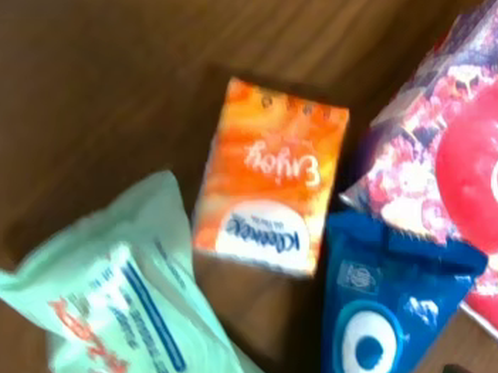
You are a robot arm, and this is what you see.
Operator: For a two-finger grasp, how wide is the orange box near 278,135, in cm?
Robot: around 5.1 cm
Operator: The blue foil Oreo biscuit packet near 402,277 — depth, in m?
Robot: around 0.179 m
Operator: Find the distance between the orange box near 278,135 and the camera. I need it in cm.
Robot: around 19.0 cm
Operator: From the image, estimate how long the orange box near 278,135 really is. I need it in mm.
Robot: around 72 mm
